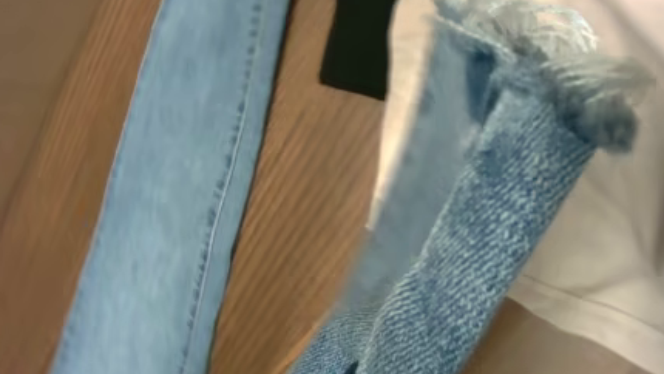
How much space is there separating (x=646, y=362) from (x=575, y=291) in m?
0.056

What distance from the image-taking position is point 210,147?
439 mm

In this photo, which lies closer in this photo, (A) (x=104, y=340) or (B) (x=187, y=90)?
(B) (x=187, y=90)

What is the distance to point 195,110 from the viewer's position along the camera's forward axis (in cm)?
44.6

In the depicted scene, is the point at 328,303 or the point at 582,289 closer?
the point at 582,289

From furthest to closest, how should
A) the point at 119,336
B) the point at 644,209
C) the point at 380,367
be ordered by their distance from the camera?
the point at 119,336
the point at 644,209
the point at 380,367

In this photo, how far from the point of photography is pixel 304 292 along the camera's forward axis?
0.398m

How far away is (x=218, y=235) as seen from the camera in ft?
1.446

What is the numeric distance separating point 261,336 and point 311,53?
23.3 cm

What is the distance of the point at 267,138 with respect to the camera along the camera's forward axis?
1.356ft

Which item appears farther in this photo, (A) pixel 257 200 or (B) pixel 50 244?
(B) pixel 50 244

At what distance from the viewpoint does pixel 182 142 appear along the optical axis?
1.496ft

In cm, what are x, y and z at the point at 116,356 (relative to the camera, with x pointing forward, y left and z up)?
(51.4, 21.4, -16.9)

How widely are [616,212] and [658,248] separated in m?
0.029

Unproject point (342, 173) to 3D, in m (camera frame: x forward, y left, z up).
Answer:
(0.378, -0.008, 0.010)

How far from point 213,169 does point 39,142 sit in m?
0.258

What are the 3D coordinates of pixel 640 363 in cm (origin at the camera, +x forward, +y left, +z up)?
(27.3, -18.1, -10.4)

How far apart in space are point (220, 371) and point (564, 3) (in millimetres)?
392

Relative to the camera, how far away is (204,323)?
454mm

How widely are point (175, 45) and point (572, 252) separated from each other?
36.3cm

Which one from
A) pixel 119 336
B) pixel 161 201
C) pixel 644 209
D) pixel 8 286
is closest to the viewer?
pixel 644 209

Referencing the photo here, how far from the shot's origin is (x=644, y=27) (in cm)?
22.7

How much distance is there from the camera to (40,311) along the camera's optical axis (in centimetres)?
58.6
